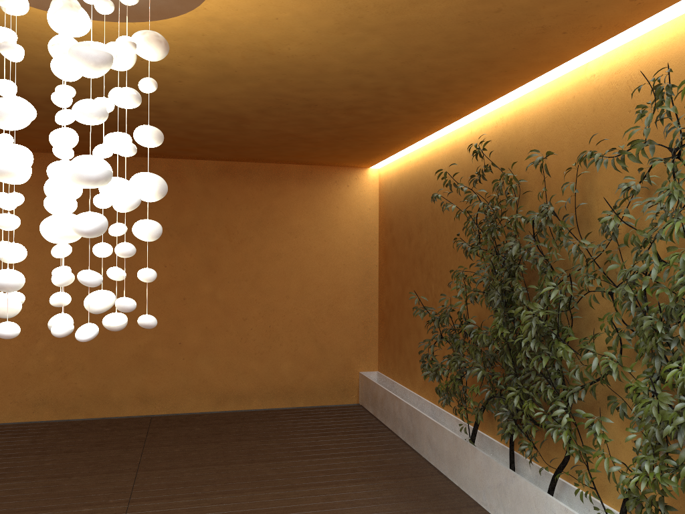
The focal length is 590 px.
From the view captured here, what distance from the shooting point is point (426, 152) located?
19.9ft

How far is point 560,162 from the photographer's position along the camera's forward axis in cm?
385

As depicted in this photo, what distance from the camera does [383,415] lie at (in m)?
6.56

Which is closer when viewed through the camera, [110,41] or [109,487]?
[110,41]

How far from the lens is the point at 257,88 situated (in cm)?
417

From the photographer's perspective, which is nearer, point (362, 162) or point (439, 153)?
point (439, 153)

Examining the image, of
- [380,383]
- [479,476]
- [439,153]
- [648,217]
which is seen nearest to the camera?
[648,217]

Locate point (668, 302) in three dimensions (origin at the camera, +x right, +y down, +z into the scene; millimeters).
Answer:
(1632, 226, 2969)

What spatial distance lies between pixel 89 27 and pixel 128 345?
17.0ft

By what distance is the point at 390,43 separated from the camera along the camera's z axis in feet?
10.9

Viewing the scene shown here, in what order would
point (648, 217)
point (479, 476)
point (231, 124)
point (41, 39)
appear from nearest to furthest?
point (648, 217)
point (41, 39)
point (479, 476)
point (231, 124)

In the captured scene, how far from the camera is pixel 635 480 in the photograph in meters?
2.65

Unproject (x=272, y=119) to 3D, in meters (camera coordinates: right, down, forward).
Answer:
(-0.60, -1.17, 5.06)

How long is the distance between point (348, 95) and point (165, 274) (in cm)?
366

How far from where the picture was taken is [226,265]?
7.14m

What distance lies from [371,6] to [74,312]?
17.5 ft

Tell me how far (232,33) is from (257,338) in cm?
462

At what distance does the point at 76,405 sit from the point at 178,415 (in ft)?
3.70

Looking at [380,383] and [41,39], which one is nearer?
[41,39]

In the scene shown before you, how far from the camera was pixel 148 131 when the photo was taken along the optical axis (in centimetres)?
243

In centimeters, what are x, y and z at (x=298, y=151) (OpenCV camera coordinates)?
(-48, -116, 651)

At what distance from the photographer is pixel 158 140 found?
97.2 inches

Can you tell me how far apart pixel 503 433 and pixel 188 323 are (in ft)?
13.3
